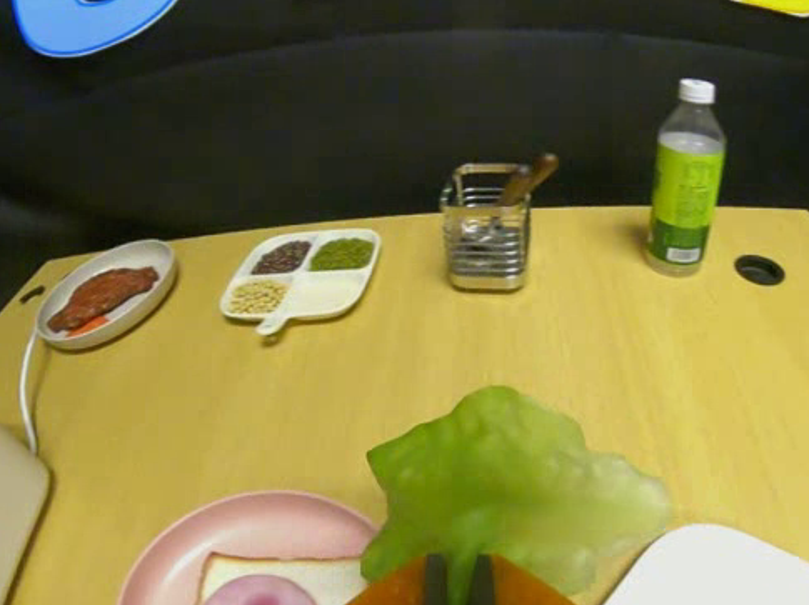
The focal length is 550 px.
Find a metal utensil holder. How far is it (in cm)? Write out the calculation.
Position in the image: (486, 225)
Endpoints: (444, 227), (529, 227)
Size in the image = 529 - 444 = 85 px
True size ≈ 7.7 cm
Depth = focal length · true size / size in the image = 550 · 7.7 / 85 = 49.8 cm
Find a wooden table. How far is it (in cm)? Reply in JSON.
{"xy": [803, 397], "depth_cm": 37.8}
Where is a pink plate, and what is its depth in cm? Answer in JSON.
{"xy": [155, 589], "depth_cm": 26.8}
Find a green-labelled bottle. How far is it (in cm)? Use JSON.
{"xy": [684, 180], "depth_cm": 43.7}
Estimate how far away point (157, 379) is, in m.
0.47
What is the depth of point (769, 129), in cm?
62.7
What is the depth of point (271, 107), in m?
0.58
